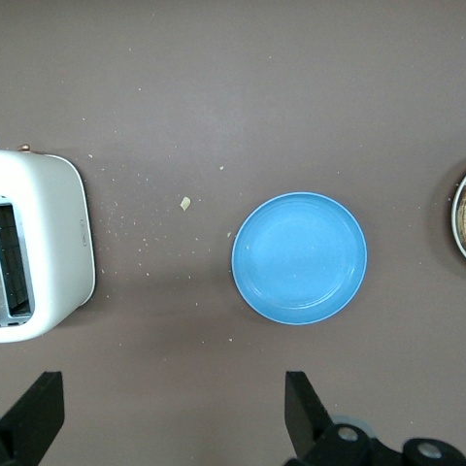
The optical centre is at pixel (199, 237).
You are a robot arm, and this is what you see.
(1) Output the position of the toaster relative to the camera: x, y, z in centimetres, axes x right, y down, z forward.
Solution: [-19.1, -4.7, 41.0]
